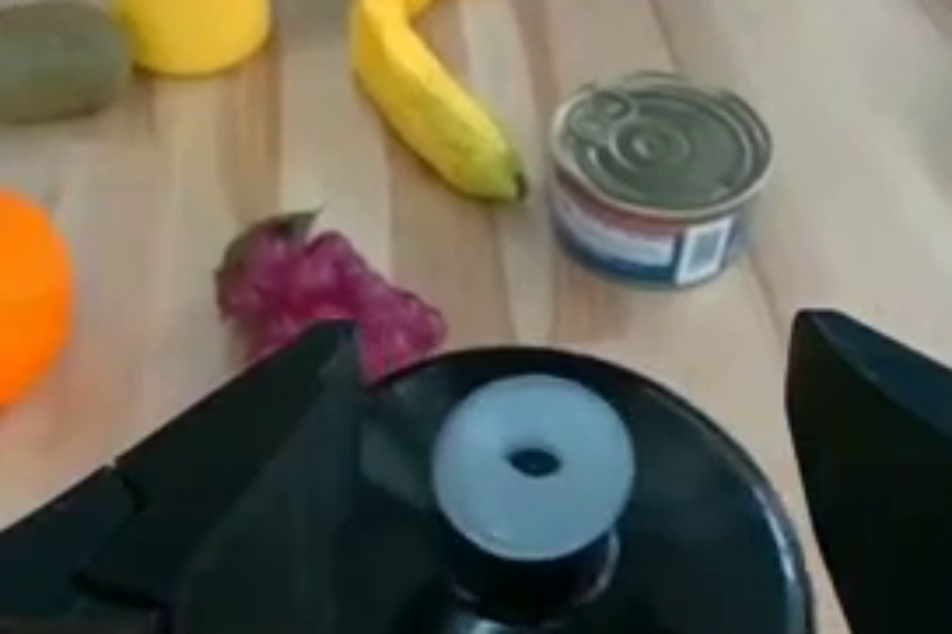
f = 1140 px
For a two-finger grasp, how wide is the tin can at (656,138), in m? 0.077 m.
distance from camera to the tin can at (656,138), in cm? 44.0 cm.
